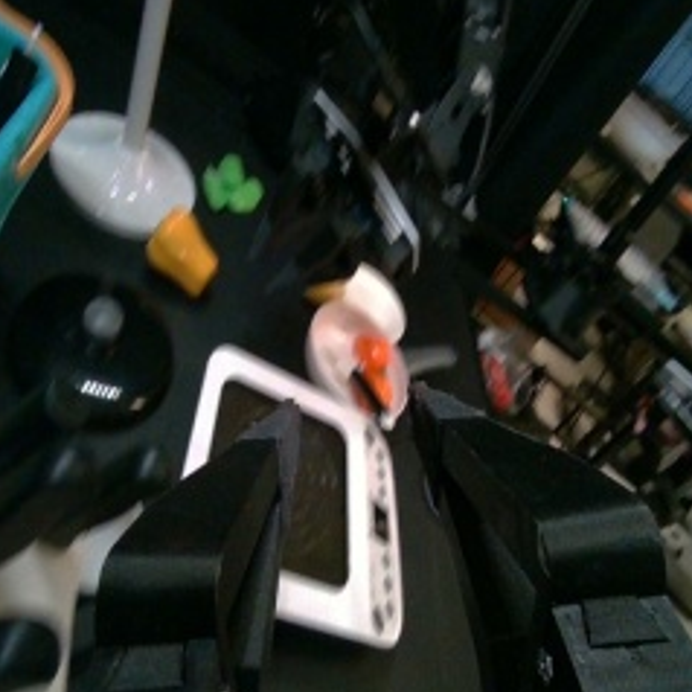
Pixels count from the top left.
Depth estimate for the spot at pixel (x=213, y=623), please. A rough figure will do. 69 mm
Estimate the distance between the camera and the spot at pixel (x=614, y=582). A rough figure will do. 71 mm
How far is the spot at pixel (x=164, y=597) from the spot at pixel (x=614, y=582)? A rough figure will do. 70 mm
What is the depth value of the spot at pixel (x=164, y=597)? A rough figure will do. 69 mm
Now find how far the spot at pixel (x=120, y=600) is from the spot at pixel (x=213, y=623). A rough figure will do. 15 mm
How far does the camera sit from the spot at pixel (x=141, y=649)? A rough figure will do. 69 mm
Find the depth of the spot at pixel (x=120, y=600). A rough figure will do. 69 mm
